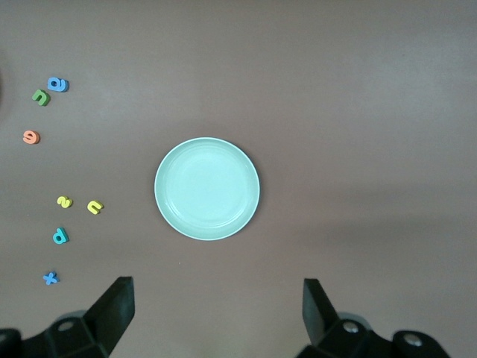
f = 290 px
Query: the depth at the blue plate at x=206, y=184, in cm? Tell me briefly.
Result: Looks like 56cm.
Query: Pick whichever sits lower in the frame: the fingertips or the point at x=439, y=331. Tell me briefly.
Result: The point at x=439, y=331 is lower in the frame.
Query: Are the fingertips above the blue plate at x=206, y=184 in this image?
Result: No.
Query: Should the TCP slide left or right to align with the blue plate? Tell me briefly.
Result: Left.
